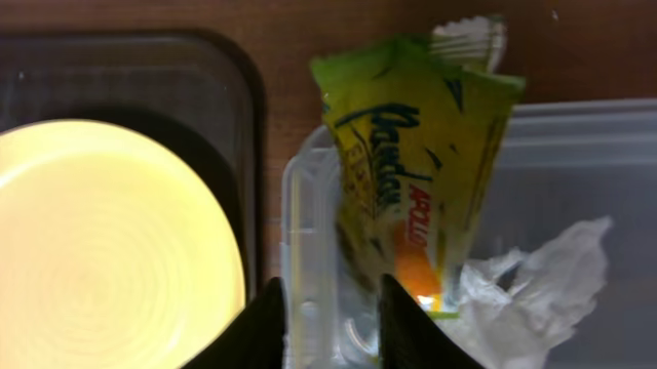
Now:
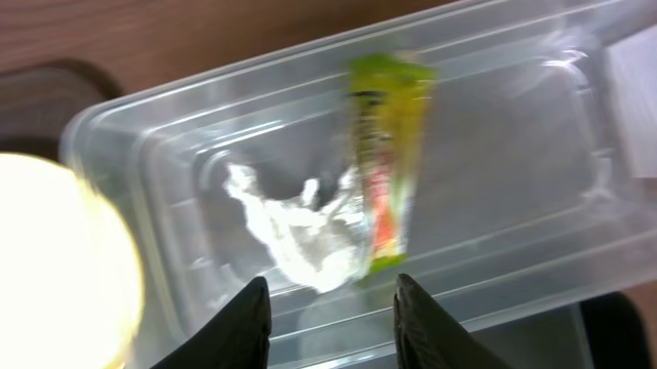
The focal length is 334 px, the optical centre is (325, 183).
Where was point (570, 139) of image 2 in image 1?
out of view
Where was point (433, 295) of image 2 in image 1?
out of view
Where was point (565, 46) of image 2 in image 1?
out of view
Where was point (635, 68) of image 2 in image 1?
out of view
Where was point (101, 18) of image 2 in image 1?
out of view
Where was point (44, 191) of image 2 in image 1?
[151, 184]
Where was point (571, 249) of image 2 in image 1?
out of view
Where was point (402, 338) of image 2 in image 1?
on the gripper
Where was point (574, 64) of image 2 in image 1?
out of view
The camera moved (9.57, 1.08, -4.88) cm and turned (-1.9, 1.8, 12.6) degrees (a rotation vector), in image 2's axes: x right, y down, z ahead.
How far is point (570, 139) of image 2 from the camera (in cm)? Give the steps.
Match in image 1: out of view, so can't triangulate
Estimated depth ≈ 24.2 cm
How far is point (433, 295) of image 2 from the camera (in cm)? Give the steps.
Match in image 1: out of view, so can't triangulate
Estimated depth ≈ 23.6 cm
